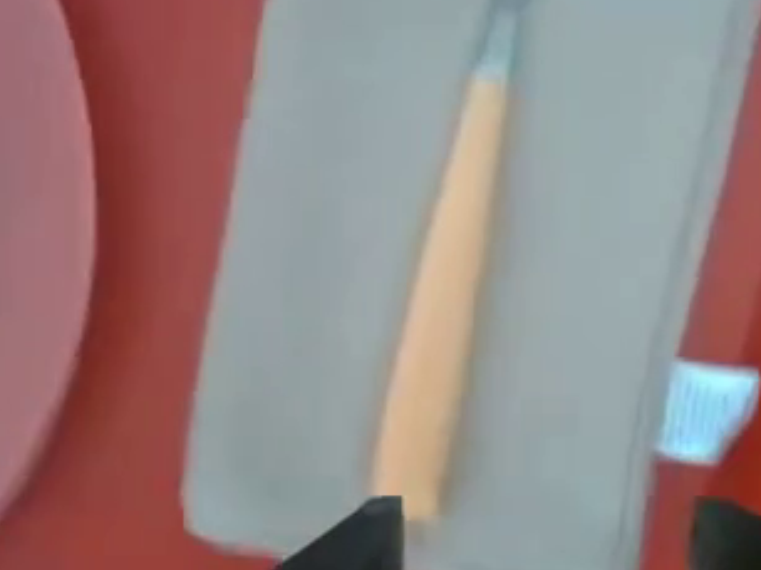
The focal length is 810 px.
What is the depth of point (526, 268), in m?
0.210
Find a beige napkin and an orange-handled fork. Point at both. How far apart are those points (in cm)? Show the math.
Beige napkin: pixel (613, 283), depth ≈ 21.3 cm
Orange-handled fork: pixel (449, 283), depth ≈ 20.5 cm
Gap across the image ≈ 4.3 cm
Depth gap = 21.3 - 20.5 = 0.8 cm
Total distance = sqrt(gap across the image^2 + depth gap^2) = sqrt(4.3^2 + 0.8^2) = 4.4 cm
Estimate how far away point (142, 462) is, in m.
0.212
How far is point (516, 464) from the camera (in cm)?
21.3
